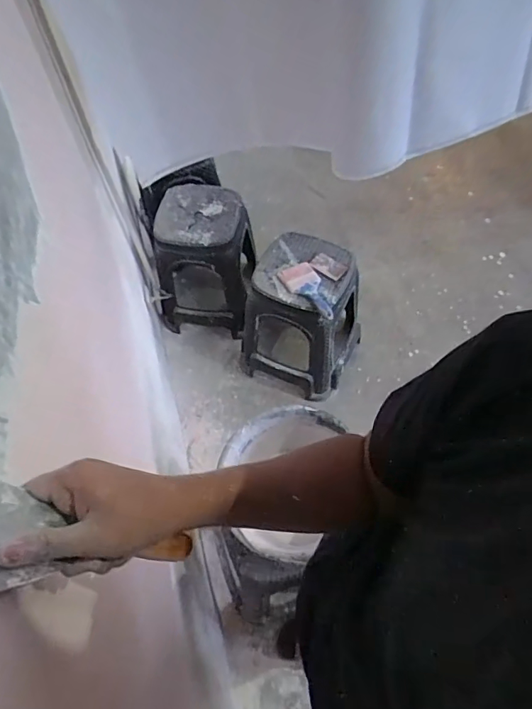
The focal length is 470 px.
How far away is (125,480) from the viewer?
356mm

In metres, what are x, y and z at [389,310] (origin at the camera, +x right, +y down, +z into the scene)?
(0.530, -0.188, 2.021)

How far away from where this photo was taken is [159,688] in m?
0.806

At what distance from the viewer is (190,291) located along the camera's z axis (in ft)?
6.837

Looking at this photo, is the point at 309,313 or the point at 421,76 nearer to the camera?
the point at 421,76

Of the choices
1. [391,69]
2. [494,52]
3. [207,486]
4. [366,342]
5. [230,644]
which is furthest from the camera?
[366,342]

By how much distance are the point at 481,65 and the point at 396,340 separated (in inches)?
42.21

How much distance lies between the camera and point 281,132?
1.086 metres

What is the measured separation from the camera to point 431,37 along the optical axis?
847 millimetres

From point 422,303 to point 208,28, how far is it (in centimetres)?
147.0

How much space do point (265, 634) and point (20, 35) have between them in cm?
154.4

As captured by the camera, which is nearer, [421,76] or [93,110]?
[421,76]

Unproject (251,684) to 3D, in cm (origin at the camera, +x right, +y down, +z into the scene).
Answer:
(-4.0, 91.2, 129.6)

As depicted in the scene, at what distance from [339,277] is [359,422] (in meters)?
0.566

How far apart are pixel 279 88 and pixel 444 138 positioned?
411 millimetres

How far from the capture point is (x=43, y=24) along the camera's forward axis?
942 millimetres

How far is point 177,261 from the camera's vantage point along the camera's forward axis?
1.707 metres

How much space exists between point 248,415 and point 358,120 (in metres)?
1.064

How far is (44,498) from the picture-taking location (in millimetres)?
336

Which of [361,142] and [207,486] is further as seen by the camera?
[361,142]

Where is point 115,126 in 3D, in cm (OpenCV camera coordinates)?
(-39.8, -60.3, 124.0)

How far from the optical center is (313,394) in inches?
68.34

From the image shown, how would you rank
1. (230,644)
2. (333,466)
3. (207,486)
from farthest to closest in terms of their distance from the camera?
(230,644), (333,466), (207,486)
